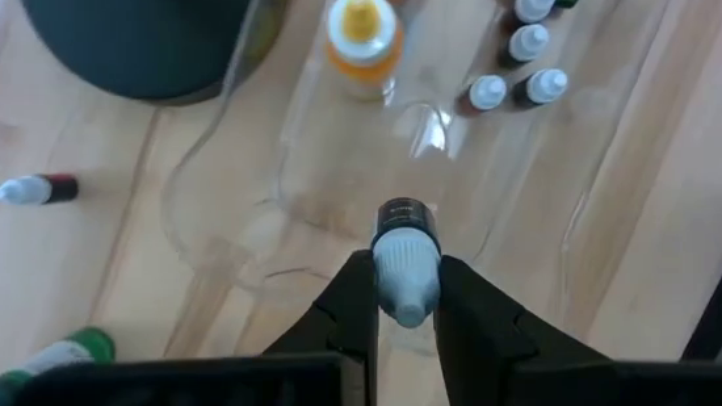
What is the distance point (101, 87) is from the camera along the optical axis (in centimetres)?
24.6

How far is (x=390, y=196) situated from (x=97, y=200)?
19.2cm

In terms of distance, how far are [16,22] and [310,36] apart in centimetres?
18.7

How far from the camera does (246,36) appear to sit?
0.244 metres

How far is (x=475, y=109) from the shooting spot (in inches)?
10.27

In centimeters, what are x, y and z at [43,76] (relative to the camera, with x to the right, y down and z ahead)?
(-20.3, -8.1, 27.3)

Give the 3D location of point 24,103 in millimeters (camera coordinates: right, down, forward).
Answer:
(-217, -64, 276)

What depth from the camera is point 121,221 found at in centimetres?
28.3

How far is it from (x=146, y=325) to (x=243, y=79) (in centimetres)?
17.6

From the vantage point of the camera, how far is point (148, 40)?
242 mm

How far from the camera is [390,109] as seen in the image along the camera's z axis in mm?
264

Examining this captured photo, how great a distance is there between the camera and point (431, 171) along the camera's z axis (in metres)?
0.267

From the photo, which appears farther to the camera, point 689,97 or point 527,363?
point 689,97

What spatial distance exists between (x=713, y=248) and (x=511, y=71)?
17.2 cm

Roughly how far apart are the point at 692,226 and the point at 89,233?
0.391 meters

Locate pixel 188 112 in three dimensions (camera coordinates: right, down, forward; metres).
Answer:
(-0.110, -0.058, 0.272)

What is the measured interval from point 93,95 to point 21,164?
6.8 centimetres

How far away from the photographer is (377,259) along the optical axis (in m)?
0.098

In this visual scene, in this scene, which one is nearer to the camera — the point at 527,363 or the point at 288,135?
the point at 527,363

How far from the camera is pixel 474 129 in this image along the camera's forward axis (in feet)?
0.861

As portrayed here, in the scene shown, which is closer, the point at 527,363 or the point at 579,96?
the point at 527,363
